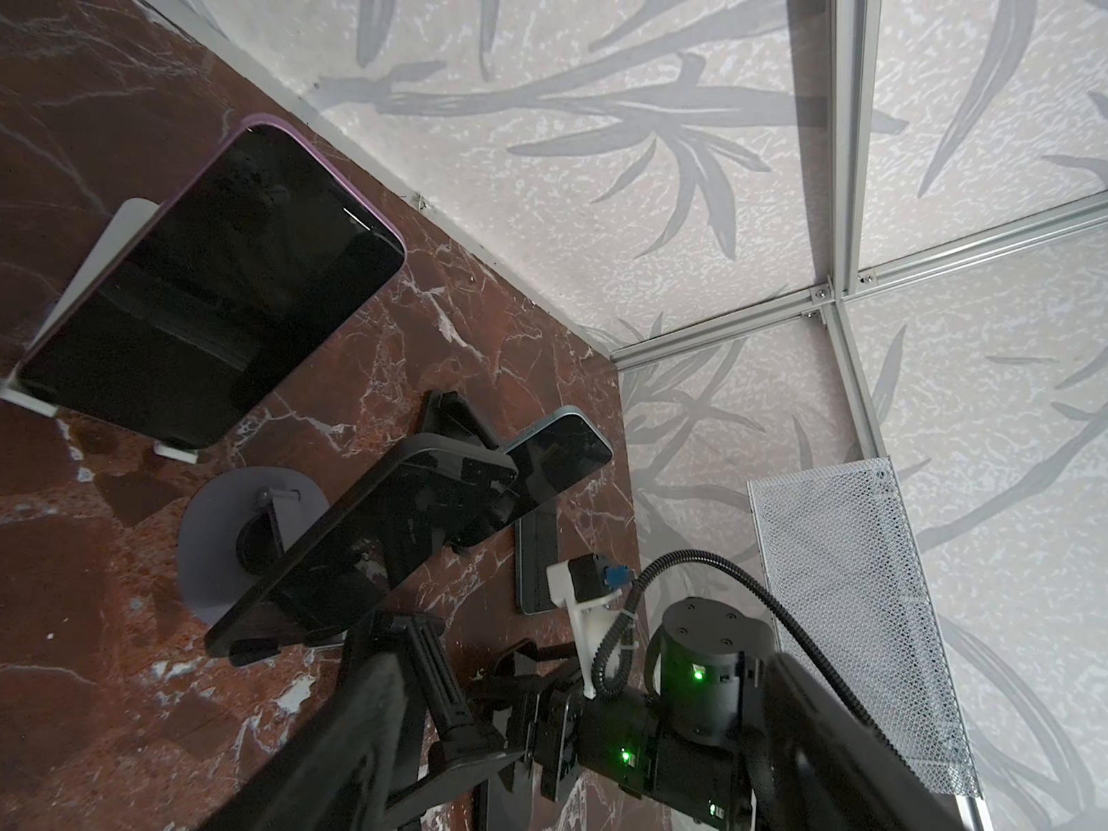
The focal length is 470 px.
Which sits closer to the frame's right border: the black phone near (559, 448) or the purple phone near (259, 257)? -> the black phone
Suppose a pointer is wrongly resting on the purple phone near (259, 257) instead of the black phone near (559, 448). To fix it, should it slide left or right in the picture? -> right
Using a depth slice that isolates whichever of the black phone near (559, 448) and the purple phone near (259, 257) is nearer, would the slice contain the purple phone near (259, 257)? -> yes
Applying a synthetic depth-of-field filter focused right near the lens, which would lose less detail, the purple phone near (259, 257) or the black phone near (559, 448)? -> the purple phone
